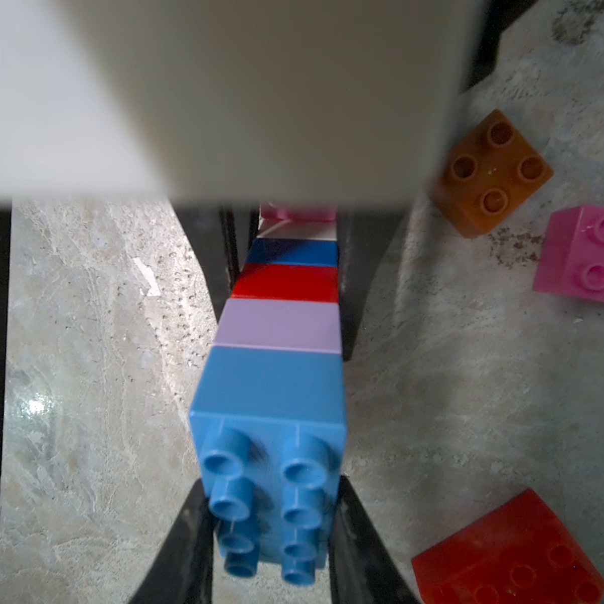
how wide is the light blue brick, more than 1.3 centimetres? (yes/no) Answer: Yes
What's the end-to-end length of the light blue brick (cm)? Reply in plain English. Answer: 5.2 centimetres.
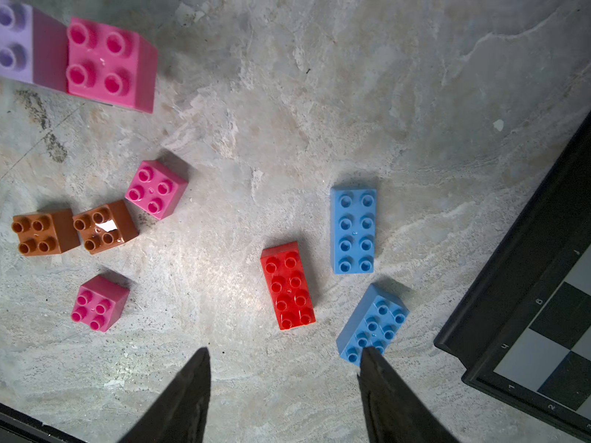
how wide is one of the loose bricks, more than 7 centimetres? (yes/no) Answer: No
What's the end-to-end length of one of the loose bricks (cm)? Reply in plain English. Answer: 6.7 centimetres.
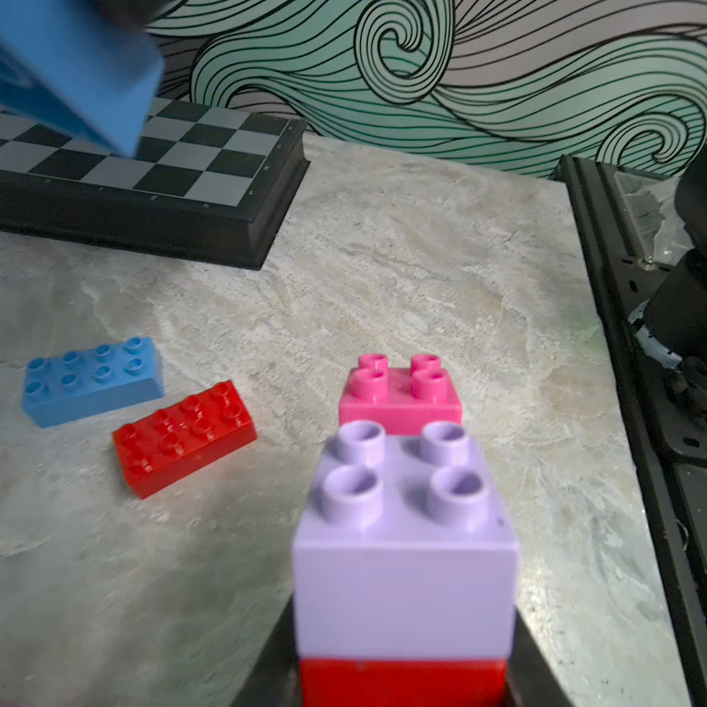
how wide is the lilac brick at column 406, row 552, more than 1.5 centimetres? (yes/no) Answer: Yes
